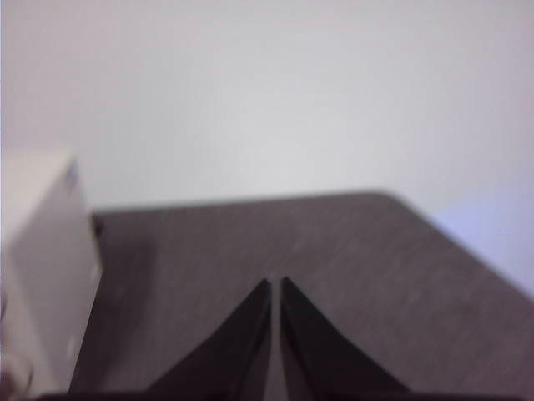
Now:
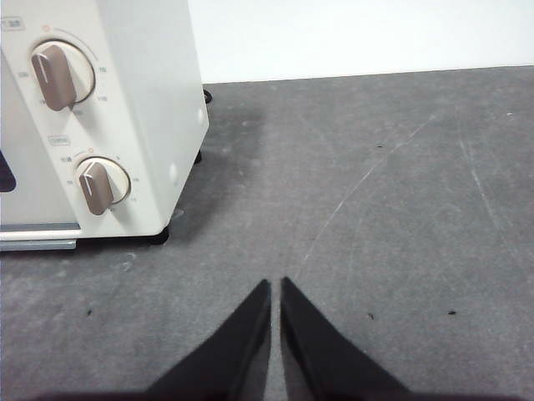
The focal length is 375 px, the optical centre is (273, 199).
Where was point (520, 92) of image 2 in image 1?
[361, 217]
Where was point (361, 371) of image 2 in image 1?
on the gripper
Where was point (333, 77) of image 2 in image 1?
[218, 198]
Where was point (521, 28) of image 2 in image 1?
[360, 163]
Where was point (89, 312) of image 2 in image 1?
out of view
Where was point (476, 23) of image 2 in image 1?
[327, 160]
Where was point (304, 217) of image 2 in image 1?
hidden
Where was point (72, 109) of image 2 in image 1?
out of view
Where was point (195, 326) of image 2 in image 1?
out of view
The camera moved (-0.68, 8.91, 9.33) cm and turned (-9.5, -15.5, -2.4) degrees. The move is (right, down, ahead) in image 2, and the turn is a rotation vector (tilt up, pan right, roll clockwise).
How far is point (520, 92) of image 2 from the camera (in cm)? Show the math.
In image 1: (361, 217)
Lens distortion: small
Corrected for the turn = (361, 217) rotated by (9.5, 15.5, 2.4) degrees = (480, 159)
Shift in y = 159 - 92 = 67 px
Pixels from centre = 159 - 199 = -40 px
Depth = (focal length * move down - pixels from centre * move ahead) / shift = (375 * 8.91 - (-40) * 9.33) / 67 = (3341.25 - (-373.2)) / 67 = 3714.45 / 67 = 55.4 cm
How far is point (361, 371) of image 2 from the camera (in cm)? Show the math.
In image 1: it moves with the camera, so can't triangulate
Depth by eye ≈ 7.1 cm
